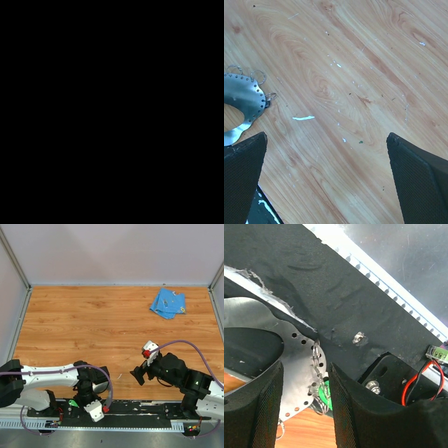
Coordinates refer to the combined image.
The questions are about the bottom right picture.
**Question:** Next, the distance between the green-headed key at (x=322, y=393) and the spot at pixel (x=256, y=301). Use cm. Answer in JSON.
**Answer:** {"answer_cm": 9.9}

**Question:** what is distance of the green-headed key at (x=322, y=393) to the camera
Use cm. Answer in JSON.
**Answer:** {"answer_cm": 18.1}

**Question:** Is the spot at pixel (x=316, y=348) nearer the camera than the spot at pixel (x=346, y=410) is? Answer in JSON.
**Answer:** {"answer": false}

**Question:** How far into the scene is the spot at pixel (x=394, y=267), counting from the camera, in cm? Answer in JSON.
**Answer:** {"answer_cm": 16.4}

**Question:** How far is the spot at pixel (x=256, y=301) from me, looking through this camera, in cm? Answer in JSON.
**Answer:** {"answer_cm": 13.5}

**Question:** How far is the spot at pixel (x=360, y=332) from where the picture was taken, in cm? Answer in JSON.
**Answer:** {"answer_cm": 17.2}

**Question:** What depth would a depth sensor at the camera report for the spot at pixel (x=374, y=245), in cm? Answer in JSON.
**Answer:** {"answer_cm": 15.2}

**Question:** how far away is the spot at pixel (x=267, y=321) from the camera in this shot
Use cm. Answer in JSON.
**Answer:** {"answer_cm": 14.3}

